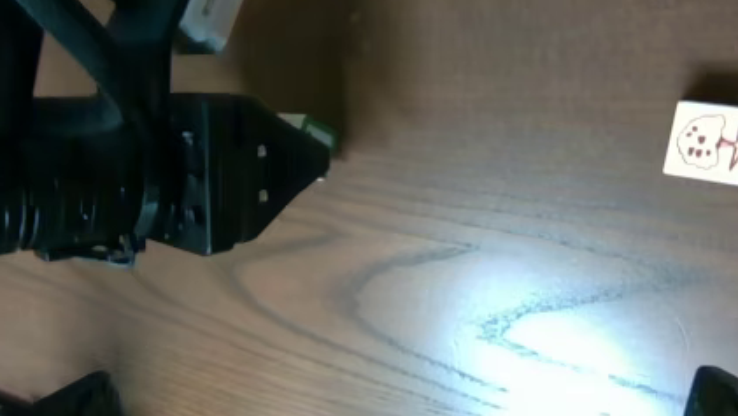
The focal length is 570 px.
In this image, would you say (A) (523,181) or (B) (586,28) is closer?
(B) (586,28)

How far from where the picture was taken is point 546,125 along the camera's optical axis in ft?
0.93

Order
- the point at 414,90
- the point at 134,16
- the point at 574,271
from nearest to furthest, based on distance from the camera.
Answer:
the point at 134,16
the point at 574,271
the point at 414,90

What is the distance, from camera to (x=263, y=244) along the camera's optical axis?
0.38 metres

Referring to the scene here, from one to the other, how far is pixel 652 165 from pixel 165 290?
0.34 metres

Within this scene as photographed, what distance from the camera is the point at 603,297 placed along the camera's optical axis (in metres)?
0.28

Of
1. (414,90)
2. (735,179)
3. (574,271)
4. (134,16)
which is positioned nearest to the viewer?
(735,179)

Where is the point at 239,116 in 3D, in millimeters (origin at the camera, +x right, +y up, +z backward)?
(-55, 39, -244)

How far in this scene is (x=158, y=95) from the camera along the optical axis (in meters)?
0.23

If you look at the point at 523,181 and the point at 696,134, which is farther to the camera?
the point at 523,181

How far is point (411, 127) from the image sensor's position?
0.32 m

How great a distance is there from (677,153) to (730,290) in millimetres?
75

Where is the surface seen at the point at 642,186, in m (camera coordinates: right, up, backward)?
(0.131, 0.010, -0.266)

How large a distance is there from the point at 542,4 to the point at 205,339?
0.32 metres

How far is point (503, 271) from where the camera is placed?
30.5 centimetres

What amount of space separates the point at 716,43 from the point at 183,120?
0.23 m

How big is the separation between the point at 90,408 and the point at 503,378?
0.26 meters

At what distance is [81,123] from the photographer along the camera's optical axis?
21.8 centimetres

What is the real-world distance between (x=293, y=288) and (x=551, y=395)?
17.2 cm

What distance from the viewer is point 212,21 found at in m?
0.25

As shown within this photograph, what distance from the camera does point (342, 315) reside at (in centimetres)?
36.0

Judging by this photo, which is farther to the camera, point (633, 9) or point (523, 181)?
point (523, 181)

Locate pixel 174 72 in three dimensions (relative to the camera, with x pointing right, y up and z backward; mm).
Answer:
(-135, 94, -401)
